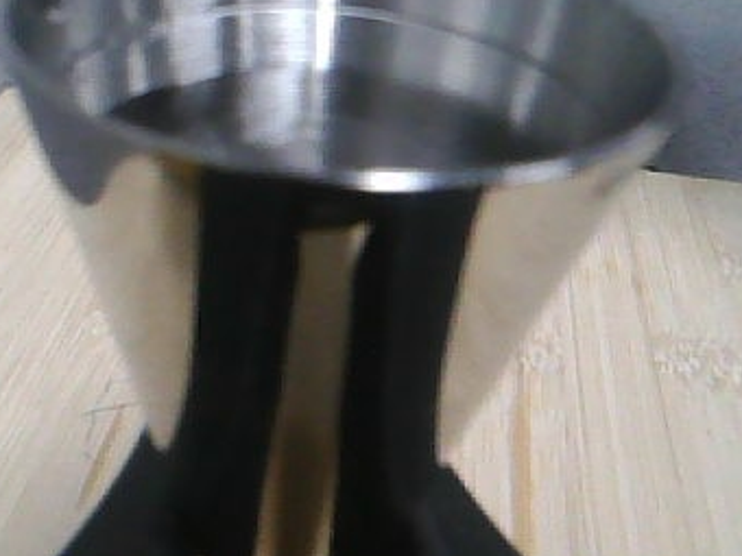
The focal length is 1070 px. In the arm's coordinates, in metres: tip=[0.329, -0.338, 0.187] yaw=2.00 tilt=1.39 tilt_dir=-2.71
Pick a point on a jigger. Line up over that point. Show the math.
Jigger: pixel (339, 136)
Going straight down, the gripper lands at: (285, 497)
Error right in the image ≈ 0.003 m
Error up in the image ≈ 0.002 m
Image right, in the arm's axes = (cos(yaw), sin(yaw)) = (cos(2.00), sin(2.00)) = (-0.416, 0.909)
Image up, in the arm's axes = (-sin(yaw), cos(yaw)) = (-0.909, -0.416)
Move = error right · image right + error up · image up = 0.003 · (-0.416, 0.909) + 0.002 · (-0.909, -0.416) = (-0.003, 0.002) m
Target = tip + move = (0.329, -0.338) + (-0.003, 0.002) = (0.326, -0.336) m
Distance to move = √((-0.003)² + 0.002²) = 0.004 m
Lined up to begin with (within 0.02 m)? 0.004 < 0.02, so yes
